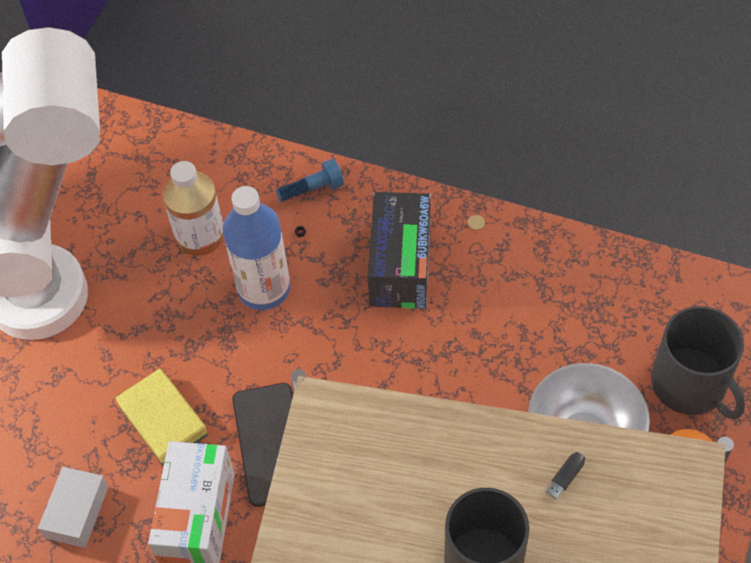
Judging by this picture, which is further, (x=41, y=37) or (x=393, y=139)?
(x=393, y=139)

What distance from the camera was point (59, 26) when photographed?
8.487 feet

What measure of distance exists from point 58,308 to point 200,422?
23.4 cm

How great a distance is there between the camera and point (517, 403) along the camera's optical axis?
153.3 centimetres

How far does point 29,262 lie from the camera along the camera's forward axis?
4.844ft

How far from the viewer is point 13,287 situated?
1513 millimetres

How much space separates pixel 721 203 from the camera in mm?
2432

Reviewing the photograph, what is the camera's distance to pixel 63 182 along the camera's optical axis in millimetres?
1723

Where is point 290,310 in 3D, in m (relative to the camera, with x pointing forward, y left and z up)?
(1.609, 0.104, -0.035)

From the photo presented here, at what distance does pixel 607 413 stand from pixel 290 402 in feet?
1.20

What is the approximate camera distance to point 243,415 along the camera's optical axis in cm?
152.9

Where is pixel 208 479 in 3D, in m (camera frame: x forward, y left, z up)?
(1.414, 0.179, -0.213)

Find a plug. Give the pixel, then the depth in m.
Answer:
(565, 475), 1.183 m

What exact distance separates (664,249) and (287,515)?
67.6cm

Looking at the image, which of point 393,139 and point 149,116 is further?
point 393,139

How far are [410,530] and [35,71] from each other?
0.57 m

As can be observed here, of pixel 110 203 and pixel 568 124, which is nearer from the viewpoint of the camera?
pixel 110 203

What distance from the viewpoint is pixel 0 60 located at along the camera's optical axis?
2.68m

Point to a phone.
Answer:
[261, 434]
